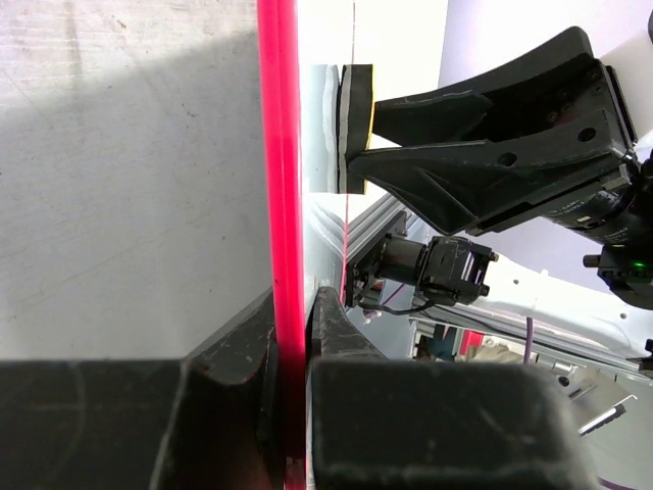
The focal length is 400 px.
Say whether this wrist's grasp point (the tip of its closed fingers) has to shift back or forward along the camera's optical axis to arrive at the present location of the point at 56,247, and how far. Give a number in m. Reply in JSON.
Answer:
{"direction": "forward", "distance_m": 0.033}

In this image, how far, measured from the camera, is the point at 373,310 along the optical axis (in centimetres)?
62.6

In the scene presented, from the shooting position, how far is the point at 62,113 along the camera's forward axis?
6.73 inches

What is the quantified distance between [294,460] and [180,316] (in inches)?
7.36

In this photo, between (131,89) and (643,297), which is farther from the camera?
(643,297)

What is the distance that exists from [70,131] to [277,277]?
5.83 inches

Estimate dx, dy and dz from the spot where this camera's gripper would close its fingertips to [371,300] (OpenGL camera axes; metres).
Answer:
(0.083, -0.060, -0.442)

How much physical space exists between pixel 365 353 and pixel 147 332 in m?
0.198

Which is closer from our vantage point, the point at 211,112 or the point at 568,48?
the point at 568,48

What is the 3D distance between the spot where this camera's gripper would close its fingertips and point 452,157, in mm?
113

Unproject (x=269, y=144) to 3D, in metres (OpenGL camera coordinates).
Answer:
(-0.009, 0.019, -0.072)

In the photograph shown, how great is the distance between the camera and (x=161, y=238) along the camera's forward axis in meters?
0.235

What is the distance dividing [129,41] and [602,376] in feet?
3.516

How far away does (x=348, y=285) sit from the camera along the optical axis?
1.670 ft

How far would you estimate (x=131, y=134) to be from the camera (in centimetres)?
20.2

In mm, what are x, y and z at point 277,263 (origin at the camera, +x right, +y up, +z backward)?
(-9, -3, -83)

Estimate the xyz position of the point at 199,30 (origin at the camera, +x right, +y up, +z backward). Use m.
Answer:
(-0.067, 0.123, -0.223)

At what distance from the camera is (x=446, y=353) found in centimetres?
157.1

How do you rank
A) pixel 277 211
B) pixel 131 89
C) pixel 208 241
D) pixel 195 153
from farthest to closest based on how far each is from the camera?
pixel 208 241
pixel 195 153
pixel 131 89
pixel 277 211

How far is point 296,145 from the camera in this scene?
73mm

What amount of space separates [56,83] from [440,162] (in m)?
0.180

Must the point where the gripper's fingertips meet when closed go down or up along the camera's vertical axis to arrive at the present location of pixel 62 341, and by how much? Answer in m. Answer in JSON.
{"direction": "down", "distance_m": 0.029}

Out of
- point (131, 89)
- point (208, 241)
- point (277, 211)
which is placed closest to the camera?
point (277, 211)

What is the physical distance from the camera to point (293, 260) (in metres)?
0.083

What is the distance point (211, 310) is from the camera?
0.959ft

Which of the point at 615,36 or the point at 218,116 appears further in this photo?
the point at 615,36

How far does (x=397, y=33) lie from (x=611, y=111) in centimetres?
34.1
